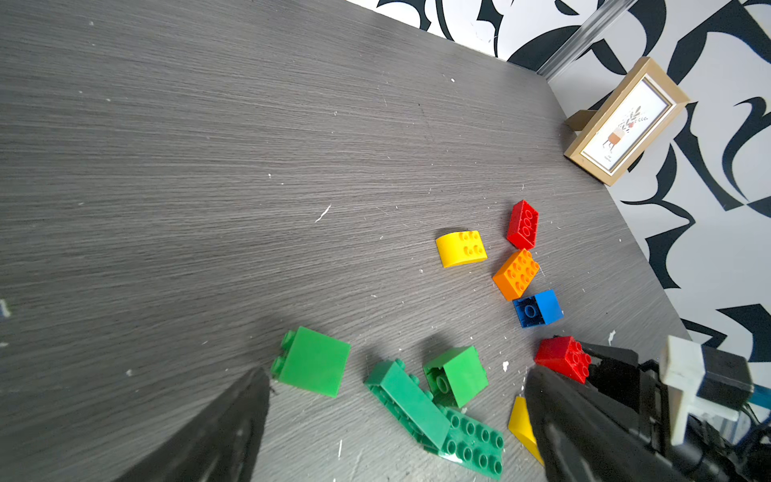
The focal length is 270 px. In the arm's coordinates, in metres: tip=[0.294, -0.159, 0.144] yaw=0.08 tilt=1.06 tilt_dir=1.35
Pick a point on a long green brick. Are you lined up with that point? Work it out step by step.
Long green brick: at (392, 385)
Spot straight below the gripper: (320, 390)
Offset right in the picture ≈ 0.052 m
Offset up in the picture ≈ 0.003 m
Picture right, in the arm's axes = (cos(yaw), sin(yaw)) = (cos(0.08), sin(0.08)) = (0.997, 0.080)
Picture up, in the arm's axes = (-sin(yaw), cos(yaw)) = (-0.080, 0.997)
Move = offset right × picture right + offset up × picture up = 0.052 × (0.997, 0.080) + 0.003 × (-0.080, 0.997) = (0.052, 0.007) m
New position = tip + move = (0.294, -0.159) + (0.052, 0.007) = (0.346, -0.152) m
Length of the move = √(0.052² + 0.007²) = 0.052 m
Lined up (within 0.02 m)? 0.052 ≥ 0.02, so no
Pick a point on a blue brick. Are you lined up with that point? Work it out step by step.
Blue brick: at (539, 310)
Spot straight below the gripper: (320, 390)
Offset right in the picture ≈ 0.240 m
Offset up in the picture ≈ 0.075 m
Picture right, in the arm's axes = (cos(yaw), sin(yaw)) = (cos(0.08), sin(0.08)) = (0.997, 0.080)
Picture up, in the arm's axes = (-sin(yaw), cos(yaw)) = (-0.080, 0.997)
Move = offset right × picture right + offset up × picture up = 0.240 × (0.997, 0.080) + 0.075 × (-0.080, 0.997) = (0.233, 0.094) m
New position = tip + move = (0.294, -0.159) + (0.233, 0.094) = (0.527, -0.065) m
Length of the move = √(0.233² + 0.094²) = 0.251 m
Lined up (within 0.02 m)? 0.251 ≥ 0.02, so no
